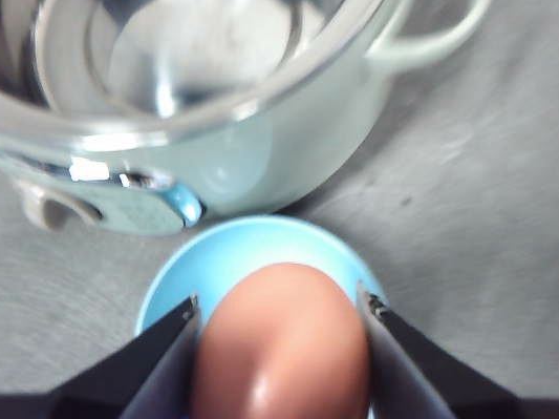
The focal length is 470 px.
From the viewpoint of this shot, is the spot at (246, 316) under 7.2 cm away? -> no
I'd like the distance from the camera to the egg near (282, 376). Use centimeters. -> approx. 9.8 cm
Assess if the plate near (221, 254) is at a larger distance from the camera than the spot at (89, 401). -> yes
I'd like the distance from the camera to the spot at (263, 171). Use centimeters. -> approx. 21.5 cm
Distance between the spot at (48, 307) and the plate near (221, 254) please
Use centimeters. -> approx. 12.3 cm
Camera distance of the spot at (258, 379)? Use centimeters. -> approx. 9.8 cm
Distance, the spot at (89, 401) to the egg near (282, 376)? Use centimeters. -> approx. 3.9 cm
